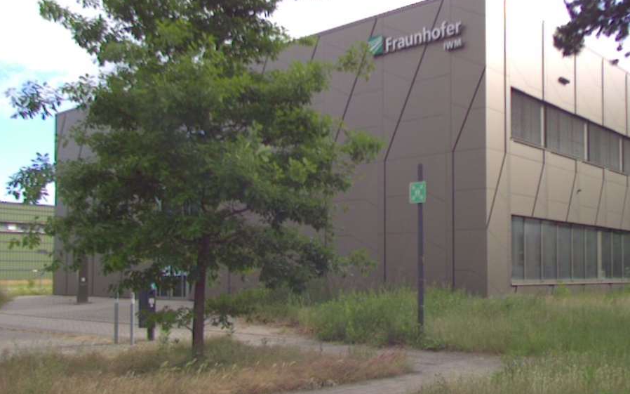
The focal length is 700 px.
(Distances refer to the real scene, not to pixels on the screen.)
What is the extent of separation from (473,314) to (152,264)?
27.6 ft

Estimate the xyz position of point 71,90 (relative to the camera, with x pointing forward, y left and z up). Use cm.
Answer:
(926, 310, 130)

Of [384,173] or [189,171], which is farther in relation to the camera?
[384,173]

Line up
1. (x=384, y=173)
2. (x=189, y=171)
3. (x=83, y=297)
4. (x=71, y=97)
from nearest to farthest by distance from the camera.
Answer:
(x=71, y=97) → (x=189, y=171) → (x=384, y=173) → (x=83, y=297)

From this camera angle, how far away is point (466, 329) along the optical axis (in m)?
13.1

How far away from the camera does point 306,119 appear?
10.1m

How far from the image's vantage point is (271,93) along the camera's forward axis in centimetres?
972

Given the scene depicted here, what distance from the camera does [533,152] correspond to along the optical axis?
23.3 m

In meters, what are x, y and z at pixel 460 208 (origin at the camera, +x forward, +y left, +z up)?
(21.48, -4.53, -0.36)

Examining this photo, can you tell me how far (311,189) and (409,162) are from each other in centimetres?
1336

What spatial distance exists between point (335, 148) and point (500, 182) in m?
13.0

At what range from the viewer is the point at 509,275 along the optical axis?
2137cm

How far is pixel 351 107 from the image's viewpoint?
25.0 m

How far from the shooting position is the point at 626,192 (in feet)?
96.8

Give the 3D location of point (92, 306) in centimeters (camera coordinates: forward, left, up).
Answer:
(3051, 951, -460)

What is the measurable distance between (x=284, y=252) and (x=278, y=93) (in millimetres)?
2619

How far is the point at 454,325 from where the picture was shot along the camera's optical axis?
527 inches

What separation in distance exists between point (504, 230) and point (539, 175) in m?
3.63

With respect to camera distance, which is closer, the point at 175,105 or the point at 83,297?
the point at 175,105

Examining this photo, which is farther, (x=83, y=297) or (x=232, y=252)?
(x=83, y=297)

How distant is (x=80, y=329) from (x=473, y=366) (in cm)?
1265

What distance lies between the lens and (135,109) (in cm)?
966

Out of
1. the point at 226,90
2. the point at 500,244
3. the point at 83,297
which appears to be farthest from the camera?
the point at 83,297
